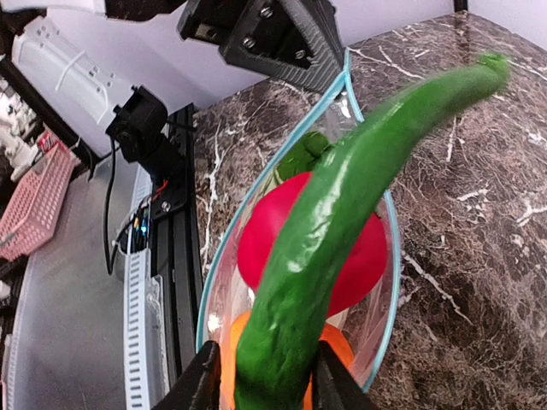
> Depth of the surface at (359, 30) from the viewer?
51.8 centimeters
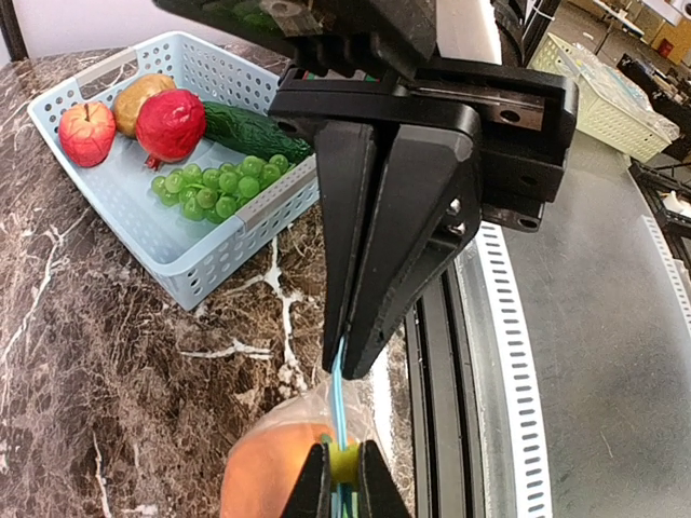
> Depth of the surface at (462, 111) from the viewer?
9.0 centimeters
